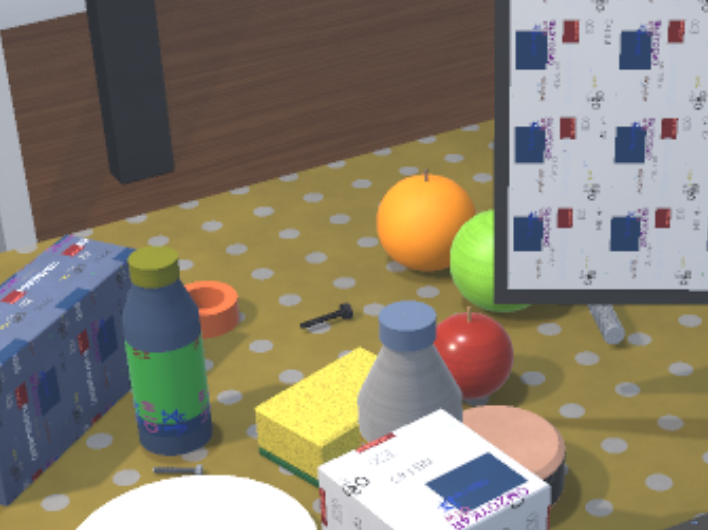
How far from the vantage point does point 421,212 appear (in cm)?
114.4

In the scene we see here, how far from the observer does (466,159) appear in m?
1.356

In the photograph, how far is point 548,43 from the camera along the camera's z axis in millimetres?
877

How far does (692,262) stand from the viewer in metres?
0.939

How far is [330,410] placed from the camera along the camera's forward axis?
0.965 meters

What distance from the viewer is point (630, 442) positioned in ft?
3.225

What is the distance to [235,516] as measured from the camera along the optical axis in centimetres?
92.6
